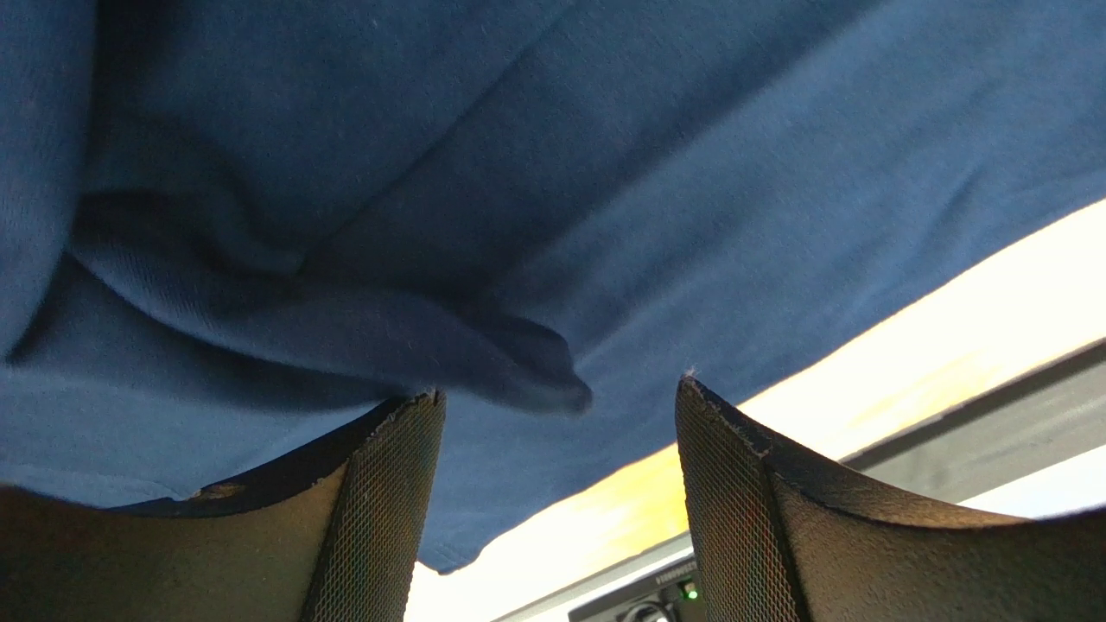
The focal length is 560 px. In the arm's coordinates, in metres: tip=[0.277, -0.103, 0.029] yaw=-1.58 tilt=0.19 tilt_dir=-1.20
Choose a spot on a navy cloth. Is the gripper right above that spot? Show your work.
Navy cloth: pixel (528, 204)
Spot straight below the gripper: (550, 352)
Offset right in the picture ≈ -0.003 m
Offset up in the picture ≈ 0.047 m
Picture right, in the arm's axes = (cos(yaw), sin(yaw)) = (cos(-1.58), sin(-1.58)) = (-0.009, -1.000)
Picture up, in the arm's axes = (-sin(yaw), cos(yaw)) = (1.000, -0.009)
Move = offset right × picture right + offset up × picture up = -0.003 × (-0.009, -1.000) + 0.047 × (1.000, -0.009) = (0.047, 0.003) m
New position = tip + move = (0.277, -0.103) + (0.047, 0.003) = (0.324, -0.100) m
Length of the move = √(0.047² + 0.003²) = 0.047 m
Lined up (within 0.02 m)? 0.047 ≥ 0.02, so no
